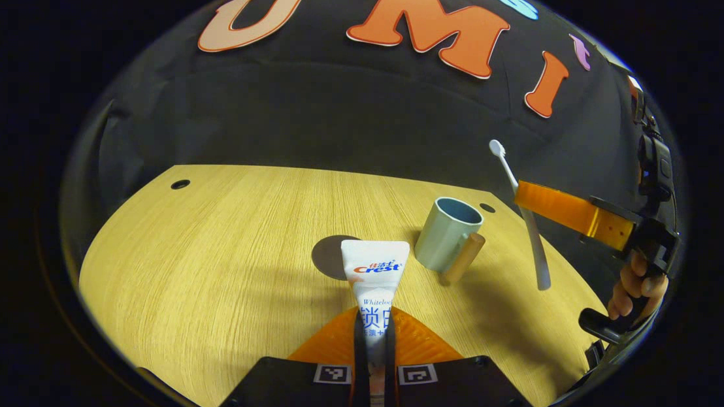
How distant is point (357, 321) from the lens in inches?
4.16

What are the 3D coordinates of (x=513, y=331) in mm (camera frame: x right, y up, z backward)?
(223, -210, -189)

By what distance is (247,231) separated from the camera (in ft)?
1.014

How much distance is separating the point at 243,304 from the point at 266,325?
0.042 m

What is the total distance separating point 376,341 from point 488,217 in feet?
1.792

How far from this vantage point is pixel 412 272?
0.293m

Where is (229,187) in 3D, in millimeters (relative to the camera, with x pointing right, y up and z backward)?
(-307, 48, -413)

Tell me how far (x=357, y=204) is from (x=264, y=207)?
19.4 centimetres

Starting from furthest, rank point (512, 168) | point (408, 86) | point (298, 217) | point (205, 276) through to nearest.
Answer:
point (512, 168) → point (408, 86) → point (298, 217) → point (205, 276)

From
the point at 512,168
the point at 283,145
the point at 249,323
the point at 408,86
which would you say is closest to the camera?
the point at 249,323

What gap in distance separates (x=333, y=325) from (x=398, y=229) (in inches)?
12.08

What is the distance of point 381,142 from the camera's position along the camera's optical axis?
555 mm

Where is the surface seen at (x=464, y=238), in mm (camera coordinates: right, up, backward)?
(136, -50, -250)

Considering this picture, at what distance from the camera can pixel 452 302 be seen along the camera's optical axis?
0.244 m

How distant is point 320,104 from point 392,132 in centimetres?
20.9

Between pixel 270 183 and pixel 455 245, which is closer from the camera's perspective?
pixel 455 245

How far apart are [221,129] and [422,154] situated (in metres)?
0.580

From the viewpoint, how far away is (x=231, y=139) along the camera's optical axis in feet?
1.530

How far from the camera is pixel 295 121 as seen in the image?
472 millimetres

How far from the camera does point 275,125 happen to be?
46.8 cm

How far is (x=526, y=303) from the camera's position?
0.240 metres

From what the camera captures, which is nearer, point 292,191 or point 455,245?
point 455,245

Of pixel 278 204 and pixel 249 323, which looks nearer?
pixel 249 323
